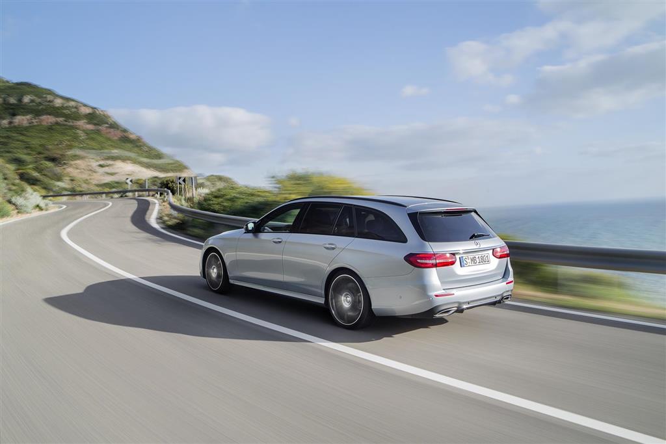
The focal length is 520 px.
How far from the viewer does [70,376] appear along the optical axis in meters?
4.45

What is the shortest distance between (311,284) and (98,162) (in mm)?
80025

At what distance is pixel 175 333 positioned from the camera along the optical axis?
571cm

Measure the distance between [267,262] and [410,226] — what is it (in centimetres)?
226

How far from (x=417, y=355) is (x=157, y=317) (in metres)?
3.28

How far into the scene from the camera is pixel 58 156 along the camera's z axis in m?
74.9

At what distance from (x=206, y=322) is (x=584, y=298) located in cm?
546

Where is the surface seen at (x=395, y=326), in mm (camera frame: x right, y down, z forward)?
(723, 1199, 5996)

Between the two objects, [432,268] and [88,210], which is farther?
[88,210]

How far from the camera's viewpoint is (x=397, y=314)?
5.39 m

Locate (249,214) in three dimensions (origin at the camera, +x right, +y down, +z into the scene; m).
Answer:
(-2.42, -0.21, 15.05)

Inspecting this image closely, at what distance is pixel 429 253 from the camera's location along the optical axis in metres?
5.25

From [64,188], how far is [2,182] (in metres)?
34.9

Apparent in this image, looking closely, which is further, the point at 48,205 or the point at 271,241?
the point at 48,205

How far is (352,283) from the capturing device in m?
5.80

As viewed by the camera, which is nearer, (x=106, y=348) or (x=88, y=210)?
(x=106, y=348)

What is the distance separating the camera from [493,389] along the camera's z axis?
4148mm

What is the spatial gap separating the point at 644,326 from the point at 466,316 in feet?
6.53

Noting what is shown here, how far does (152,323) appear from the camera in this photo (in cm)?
612

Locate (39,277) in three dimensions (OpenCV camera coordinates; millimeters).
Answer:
(-5131, 968, 9117)

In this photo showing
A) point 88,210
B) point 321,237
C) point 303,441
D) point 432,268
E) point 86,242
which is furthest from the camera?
point 88,210

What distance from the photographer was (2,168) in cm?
3625

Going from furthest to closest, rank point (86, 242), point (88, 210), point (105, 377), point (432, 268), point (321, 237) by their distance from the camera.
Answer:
point (88, 210)
point (86, 242)
point (321, 237)
point (432, 268)
point (105, 377)
